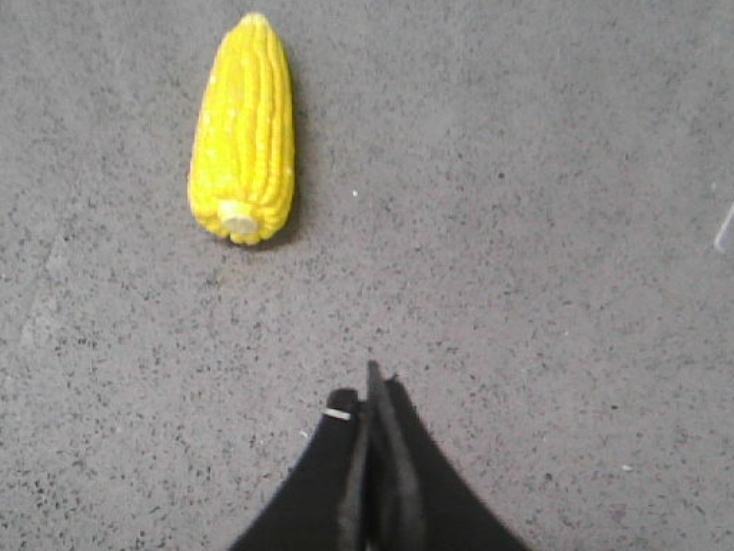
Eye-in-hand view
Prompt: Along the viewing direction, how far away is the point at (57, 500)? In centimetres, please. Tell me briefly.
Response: It's roughly 28.3 cm from the lens.

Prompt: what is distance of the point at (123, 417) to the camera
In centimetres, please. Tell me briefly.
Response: About 30.4 cm.

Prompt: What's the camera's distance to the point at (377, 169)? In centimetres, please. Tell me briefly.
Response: That's 39.6 cm.

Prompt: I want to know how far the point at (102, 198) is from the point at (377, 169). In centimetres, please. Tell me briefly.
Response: It's about 15.1 cm.

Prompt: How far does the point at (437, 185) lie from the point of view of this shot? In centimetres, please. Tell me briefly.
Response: That's 38.9 cm.

